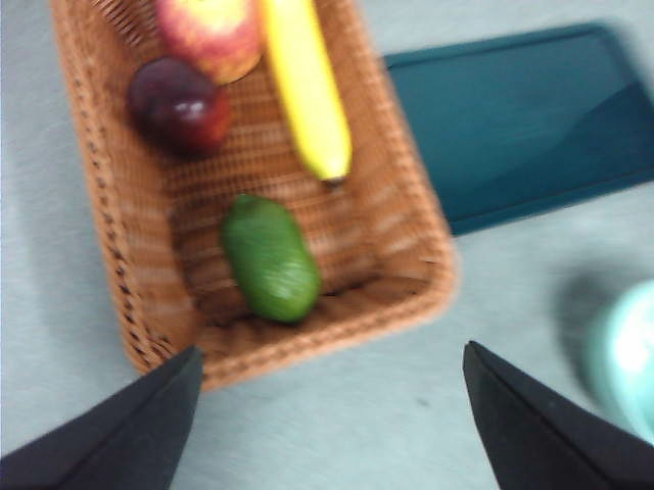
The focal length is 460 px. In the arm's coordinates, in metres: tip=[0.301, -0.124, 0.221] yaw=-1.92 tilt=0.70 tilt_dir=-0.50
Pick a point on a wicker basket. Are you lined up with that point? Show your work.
Wicker basket: pixel (112, 254)
Going straight down, the gripper lands at: (300, 386)
Error right in the image ≈ -0.106 m
Error up in the image ≈ 0.067 m
Image right, in the arm's axes = (cos(yaw), sin(yaw)) = (cos(-1.92), sin(-1.92)) = (-0.342, -0.940)
Image up, in the arm's axes = (-sin(yaw), cos(yaw)) = (0.940, -0.342)
Move = error right × image right + error up × image up = -0.106 × (-0.342, -0.940) + 0.067 × (0.940, -0.342) = (0.099, 0.077) m
New position = tip + move = (0.301, -0.124) + (0.099, 0.077) = (0.400, -0.047) m
Length of the move = √(0.099² + 0.077²) = 0.125 m
Lined up (within 0.02 m)? 0.125 ≥ 0.02, so no
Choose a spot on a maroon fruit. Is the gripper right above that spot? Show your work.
Maroon fruit: pixel (179, 105)
Going straight down, the gripper lands at: (300, 386)
Error right in the image ≈ -0.077 m
Error up in the image ≈ 0.157 m
Image right, in the arm's axes = (cos(yaw), sin(yaw)) = (cos(-1.92), sin(-1.92)) = (-0.342, -0.940)
Image up, in the arm's axes = (-sin(yaw), cos(yaw)) = (0.940, -0.342)
Move = error right × image right + error up × image up = -0.077 × (-0.342, -0.940) + 0.157 × (0.940, -0.342) = (0.174, 0.019) m
New position = tip + move = (0.301, -0.124) + (0.174, 0.019) = (0.475, -0.105) m
Length of the move = √(0.174² + 0.019²) = 0.175 m
Lined up (within 0.02 m)? 0.175 ≥ 0.02, so no
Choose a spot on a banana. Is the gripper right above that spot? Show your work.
Banana: pixel (306, 93)
Going straight down, the gripper lands at: (300, 386)
Error right in the image ≈ -0.002 m
Error up in the image ≈ 0.183 m
Image right, in the arm's axes = (cos(yaw), sin(yaw)) = (cos(-1.92), sin(-1.92)) = (-0.342, -0.940)
Image up, in the arm's axes = (-sin(yaw), cos(yaw)) = (0.940, -0.342)
Move = error right × image right + error up × image up = -0.002 × (-0.342, -0.940) + 0.183 × (0.940, -0.342) = (0.173, -0.061) m
New position = tip + move = (0.301, -0.124) + (0.173, -0.061) = (0.474, -0.185) m
Length of the move = √(0.173² + (-0.061)²) = 0.183 m
Lined up (within 0.02 m)? 0.183 ≥ 0.02, so no
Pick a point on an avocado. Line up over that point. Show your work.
Avocado: pixel (270, 258)
Going straight down, the gripper lands at: (300, 386)
Error right in the image ≈ -0.021 m
Error up in the image ≈ 0.067 m
Image right, in the arm's axes = (cos(yaw), sin(yaw)) = (cos(-1.92), sin(-1.92)) = (-0.342, -0.940)
Image up, in the arm's axes = (-sin(yaw), cos(yaw)) = (0.940, -0.342)
Move = error right × image right + error up × image up = -0.021 × (-0.342, -0.940) + 0.067 × (0.940, -0.342) = (0.070, -0.003) m
New position = tip + move = (0.301, -0.124) + (0.070, -0.003) = (0.371, -0.127) m
Length of the move = √(0.070² + (-0.003)²) = 0.070 m
Lined up to begin with (within 0.02 m)? 0.070 ≥ 0.02, so no
